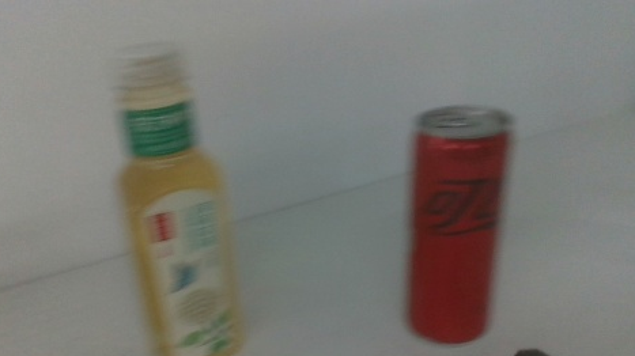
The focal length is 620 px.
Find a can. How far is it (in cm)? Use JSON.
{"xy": [456, 223], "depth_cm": 36.5}
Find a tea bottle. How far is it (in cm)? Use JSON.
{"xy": [178, 233], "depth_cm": 36.9}
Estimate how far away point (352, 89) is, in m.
0.618
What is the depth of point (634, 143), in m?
0.700
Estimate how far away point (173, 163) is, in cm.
35.9
